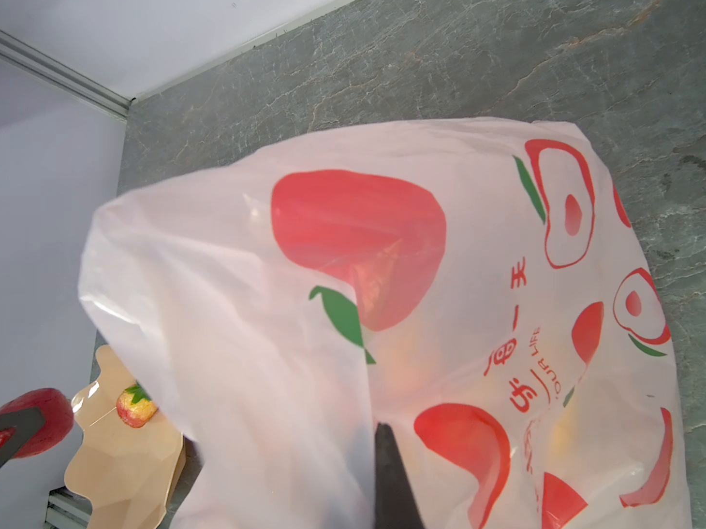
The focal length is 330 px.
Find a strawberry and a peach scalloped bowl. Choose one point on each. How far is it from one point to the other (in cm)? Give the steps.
Strawberry: pixel (138, 408), depth ≈ 46.0 cm
Peach scalloped bowl: pixel (125, 467), depth ≈ 49.0 cm
Offset in the image plane ≈ 10.3 cm
Depth offset = 49.0 - 46.0 = 3.0 cm
Straight-line distance = √(offset in the image plane² + depth offset²) = √(10.3² + 3.0²) = 10.7 cm
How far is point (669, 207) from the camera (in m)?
0.263
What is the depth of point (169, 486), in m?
0.429
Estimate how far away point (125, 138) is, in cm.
67.8
